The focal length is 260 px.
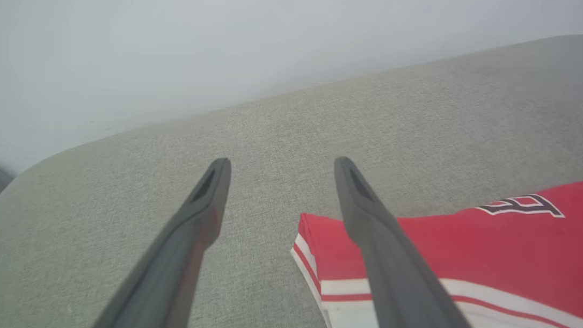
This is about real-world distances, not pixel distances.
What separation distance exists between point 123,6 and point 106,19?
0.041 m

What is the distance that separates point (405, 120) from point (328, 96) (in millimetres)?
123

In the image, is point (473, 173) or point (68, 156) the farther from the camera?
point (68, 156)

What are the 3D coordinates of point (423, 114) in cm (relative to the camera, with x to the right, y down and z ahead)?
(16.8, -6.3, 32.4)

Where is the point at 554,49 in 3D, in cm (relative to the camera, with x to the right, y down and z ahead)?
(46.2, -19.9, 41.8)

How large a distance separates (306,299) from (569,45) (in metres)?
0.628

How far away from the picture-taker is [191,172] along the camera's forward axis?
308 millimetres

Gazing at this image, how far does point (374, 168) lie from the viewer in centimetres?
27.3

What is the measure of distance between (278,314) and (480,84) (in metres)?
0.392

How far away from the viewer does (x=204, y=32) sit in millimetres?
485

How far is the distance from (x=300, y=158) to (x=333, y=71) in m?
0.368

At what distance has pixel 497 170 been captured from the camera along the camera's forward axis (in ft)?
0.822

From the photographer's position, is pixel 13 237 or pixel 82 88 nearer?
pixel 13 237

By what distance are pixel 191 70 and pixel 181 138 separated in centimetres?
23.2

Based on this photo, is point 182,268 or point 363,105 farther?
point 363,105

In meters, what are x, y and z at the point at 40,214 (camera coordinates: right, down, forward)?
(-0.294, 0.060, 0.300)

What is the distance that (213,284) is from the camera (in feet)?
0.701

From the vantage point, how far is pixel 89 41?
459 mm

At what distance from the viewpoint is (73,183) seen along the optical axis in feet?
1.088

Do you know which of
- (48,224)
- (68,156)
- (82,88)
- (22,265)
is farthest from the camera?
(82,88)

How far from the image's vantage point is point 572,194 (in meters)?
0.214

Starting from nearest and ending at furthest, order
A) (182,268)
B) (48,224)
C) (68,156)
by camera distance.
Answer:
(182,268), (48,224), (68,156)

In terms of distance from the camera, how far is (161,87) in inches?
21.45
